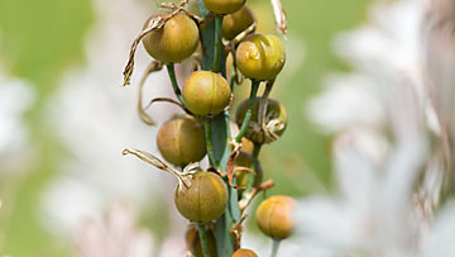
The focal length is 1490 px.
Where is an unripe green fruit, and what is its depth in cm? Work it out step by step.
Position in the image: (173, 39)
Edges: (149, 55), (196, 25)
Apparent size = √((196 - 149)² + (55 - 25)²) = 56 px
Actual size ≈ 1.0 cm
Depth = focal length · actual size / apparent size = 1490 · 1.0 / 56 = 26.6 cm
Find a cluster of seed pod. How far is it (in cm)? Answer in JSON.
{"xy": [242, 151], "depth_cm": 30.3}
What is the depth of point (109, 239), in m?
0.292
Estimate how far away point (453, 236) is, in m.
0.258
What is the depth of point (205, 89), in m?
0.274
